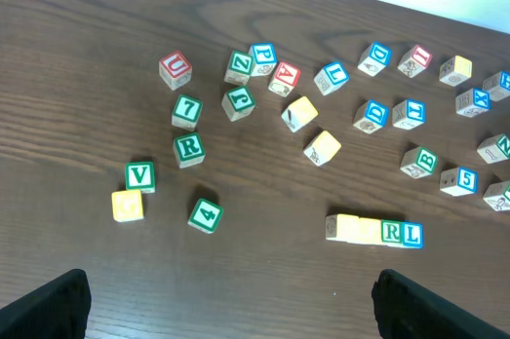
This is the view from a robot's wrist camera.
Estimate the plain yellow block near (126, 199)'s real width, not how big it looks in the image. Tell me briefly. Width-wise, the plain yellow block near (126, 199) comes in at 3.0cm.
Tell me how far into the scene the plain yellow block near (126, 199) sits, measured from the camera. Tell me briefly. The distance from the camera to the plain yellow block near (126, 199) is 34.2cm.
